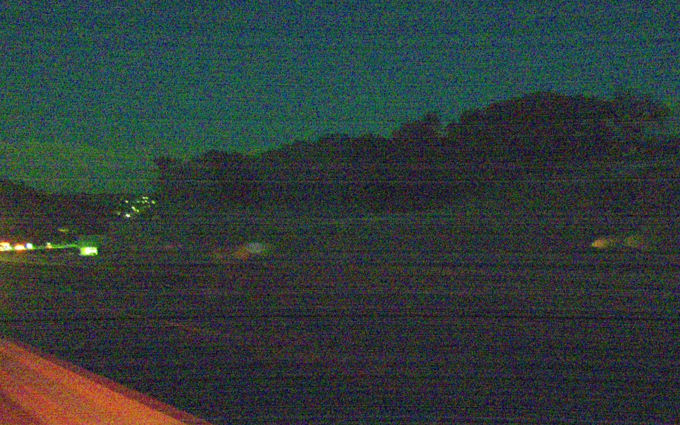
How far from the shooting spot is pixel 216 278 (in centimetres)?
1570

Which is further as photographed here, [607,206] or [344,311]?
[607,206]

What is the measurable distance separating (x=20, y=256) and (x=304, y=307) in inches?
1269

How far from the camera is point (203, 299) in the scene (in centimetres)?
1403

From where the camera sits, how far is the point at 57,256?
29331mm

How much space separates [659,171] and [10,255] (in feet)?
262

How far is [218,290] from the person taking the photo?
50.2ft

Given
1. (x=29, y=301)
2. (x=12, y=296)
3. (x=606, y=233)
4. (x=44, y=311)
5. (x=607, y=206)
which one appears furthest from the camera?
(x=607, y=206)

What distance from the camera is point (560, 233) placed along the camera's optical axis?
6958cm

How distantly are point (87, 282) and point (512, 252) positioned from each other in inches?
2297

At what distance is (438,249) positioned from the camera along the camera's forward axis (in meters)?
77.4

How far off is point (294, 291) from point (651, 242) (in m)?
57.8

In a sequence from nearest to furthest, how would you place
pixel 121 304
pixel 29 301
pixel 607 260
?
pixel 121 304 → pixel 29 301 → pixel 607 260

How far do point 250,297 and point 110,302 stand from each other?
11.5ft

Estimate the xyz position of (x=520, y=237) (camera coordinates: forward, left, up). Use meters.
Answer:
(73.52, -27.62, -3.65)

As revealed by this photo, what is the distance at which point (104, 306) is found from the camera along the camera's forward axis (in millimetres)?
12511

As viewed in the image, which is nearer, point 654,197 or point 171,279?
point 171,279

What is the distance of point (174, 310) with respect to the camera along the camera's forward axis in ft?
37.9

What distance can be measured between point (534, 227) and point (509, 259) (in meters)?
10.2

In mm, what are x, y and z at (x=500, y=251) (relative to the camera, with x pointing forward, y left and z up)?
(69578, -23169, -5427)

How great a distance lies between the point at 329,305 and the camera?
11523mm

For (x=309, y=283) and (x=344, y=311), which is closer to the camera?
(x=344, y=311)

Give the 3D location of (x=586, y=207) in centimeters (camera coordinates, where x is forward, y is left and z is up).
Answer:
(7254, -3739, 82)
